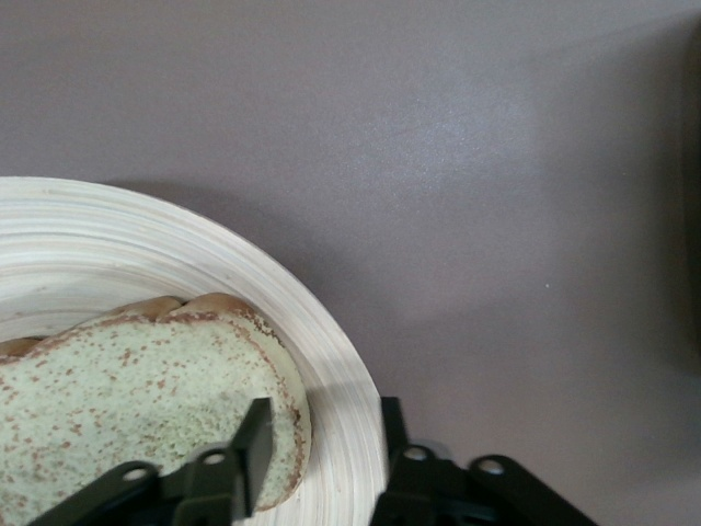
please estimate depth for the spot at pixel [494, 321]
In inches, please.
9.5 inches

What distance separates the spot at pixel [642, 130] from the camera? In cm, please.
24.1 centimetres

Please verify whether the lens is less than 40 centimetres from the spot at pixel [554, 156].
yes

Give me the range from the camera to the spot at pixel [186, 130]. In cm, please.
20.8 centimetres

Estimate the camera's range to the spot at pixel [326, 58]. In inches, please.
8.4 inches

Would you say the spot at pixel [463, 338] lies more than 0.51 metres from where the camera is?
no

